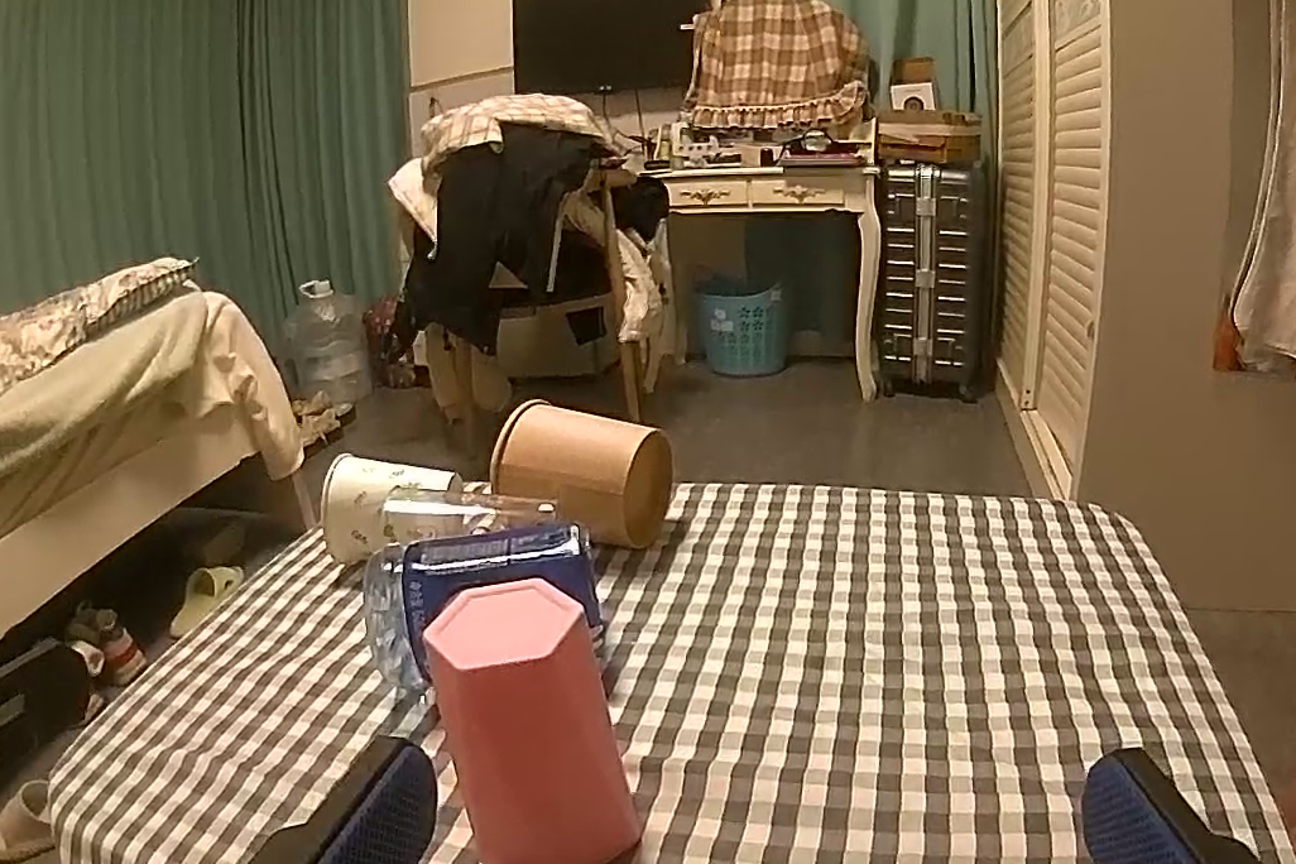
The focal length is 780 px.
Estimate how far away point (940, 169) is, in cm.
204.4
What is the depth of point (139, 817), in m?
0.253
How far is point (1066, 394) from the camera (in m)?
1.542
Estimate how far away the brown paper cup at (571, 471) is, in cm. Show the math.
True size ≈ 11.1 cm
Endpoints: (493, 453), (669, 494)
Size in pixels = √((669 - 493)² + (494 - 453)²) = 181 px
Distance from the camera = focal length × true size / size in pixels = 780 × 11.1 / 181 = 47.8 cm
